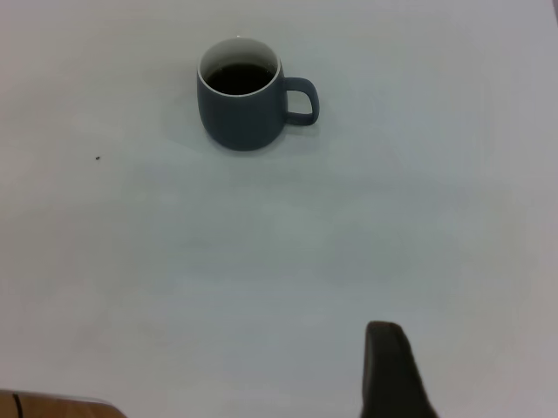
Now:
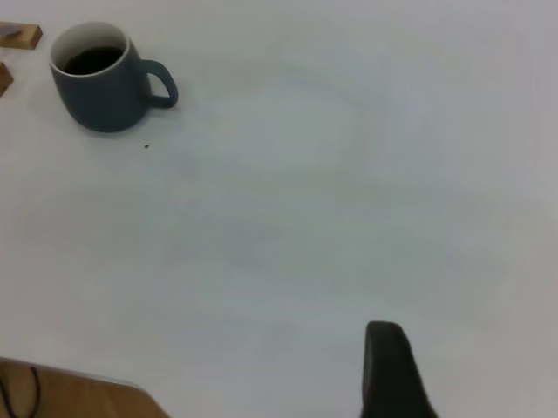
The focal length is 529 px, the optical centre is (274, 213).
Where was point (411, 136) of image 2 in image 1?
[363, 126]
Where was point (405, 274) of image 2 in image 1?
[366, 264]
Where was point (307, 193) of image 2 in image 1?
[264, 190]
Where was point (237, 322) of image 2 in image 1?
[201, 325]
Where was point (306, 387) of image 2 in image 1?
[274, 385]
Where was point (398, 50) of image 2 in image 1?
[346, 42]
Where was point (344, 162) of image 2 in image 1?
[300, 156]
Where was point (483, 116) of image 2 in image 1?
[433, 101]
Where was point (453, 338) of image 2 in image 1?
[416, 323]
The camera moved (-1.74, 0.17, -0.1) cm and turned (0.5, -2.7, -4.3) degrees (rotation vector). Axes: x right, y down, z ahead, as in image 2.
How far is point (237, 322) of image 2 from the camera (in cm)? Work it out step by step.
In image 1: (201, 325)
Lens distortion: small
Corrected for the turn = (201, 325) rotated by (-0.5, 2.7, 4.3) degrees = (218, 324)
Disparity in x = 218 - 237 = -19 px
Pixels from centre = 218 - 274 = -56 px
Depth = (focal length * move right - pixels from centre * move ahead) / disparity = (529 * (-1.74) - (-56) * (-0.1)) / (-19) = (-920.46 - 5.6) / (-19) = -926.06 / (-19) = 48.7 cm
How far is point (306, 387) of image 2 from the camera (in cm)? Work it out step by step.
In image 1: (274, 385)
Lens distortion: small
Corrected for the turn = (274, 385) rotated by (-0.5, 2.7, 4.3) degrees = (286, 391)
Disparity in x = 286 - 306 = -20 px
Pixels from centre = 286 - 274 = 12 px
Depth = (focal length * move right - pixels from centre * move ahead) / disparity = (529 * (-1.74) - 12 * (-0.1)) / (-20) = (-920.46 - (-1.2)) / (-20) = -919.26 / (-20) = 46.0 cm
